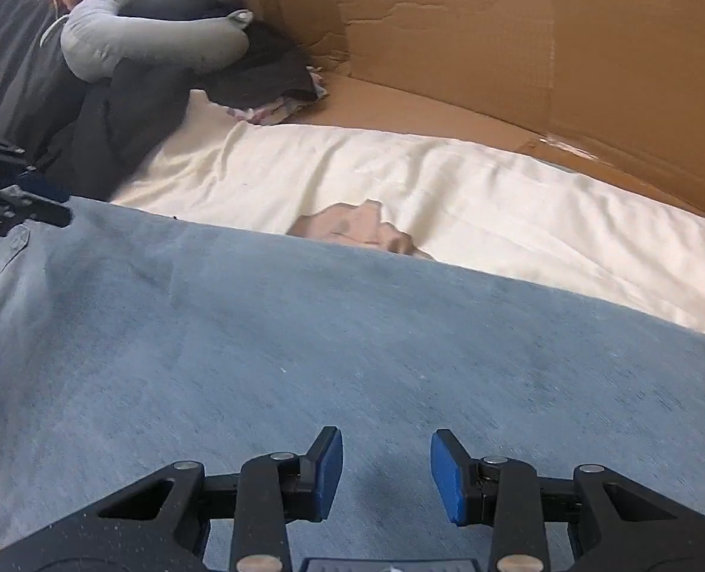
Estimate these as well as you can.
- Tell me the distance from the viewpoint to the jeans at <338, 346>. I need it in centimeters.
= 22.5
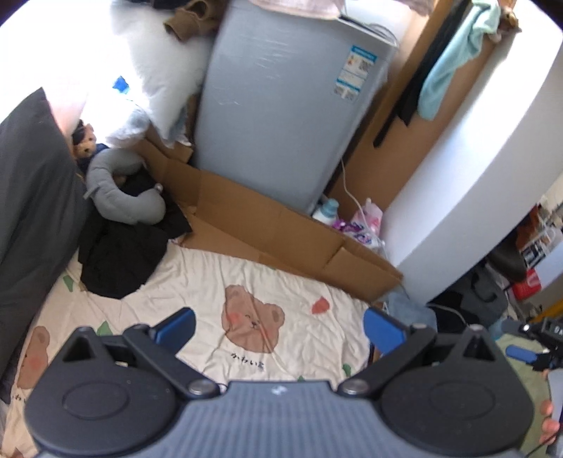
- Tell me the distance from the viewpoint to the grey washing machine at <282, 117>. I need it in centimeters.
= 64.3
